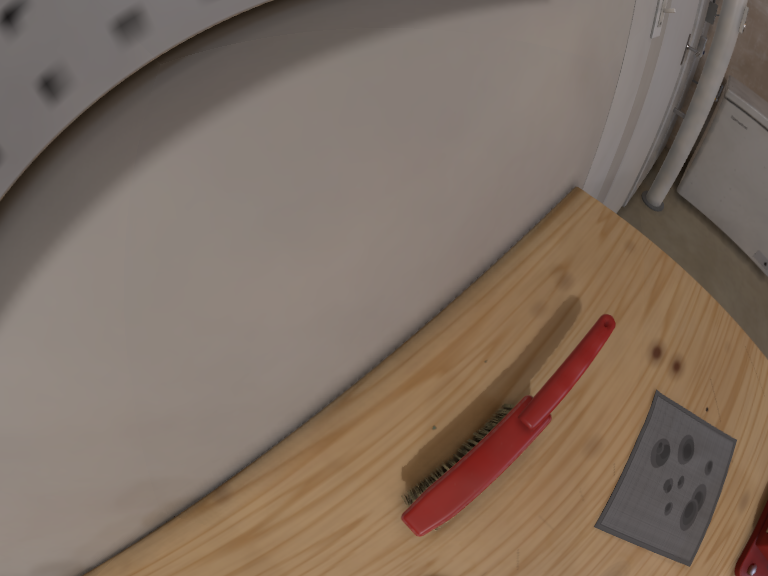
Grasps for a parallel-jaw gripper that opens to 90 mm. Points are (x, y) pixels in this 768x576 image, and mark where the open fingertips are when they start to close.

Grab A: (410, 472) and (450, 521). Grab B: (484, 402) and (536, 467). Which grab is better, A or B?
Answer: B

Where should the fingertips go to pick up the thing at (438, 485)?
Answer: [[500, 404], [541, 444]]

